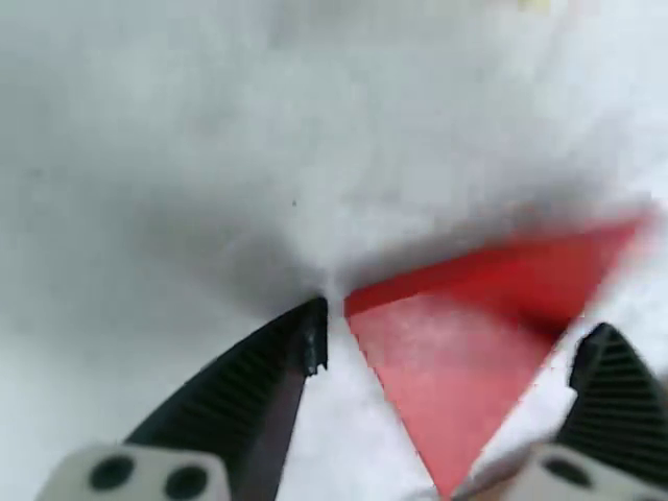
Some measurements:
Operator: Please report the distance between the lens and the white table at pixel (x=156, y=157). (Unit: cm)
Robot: 11.8cm
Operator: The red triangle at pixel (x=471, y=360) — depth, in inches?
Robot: 5.5in
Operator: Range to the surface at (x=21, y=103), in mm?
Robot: 112mm
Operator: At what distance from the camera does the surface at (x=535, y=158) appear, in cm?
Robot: 11.9cm
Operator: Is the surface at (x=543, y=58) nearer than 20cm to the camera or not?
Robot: yep
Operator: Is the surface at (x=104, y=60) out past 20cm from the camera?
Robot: nope
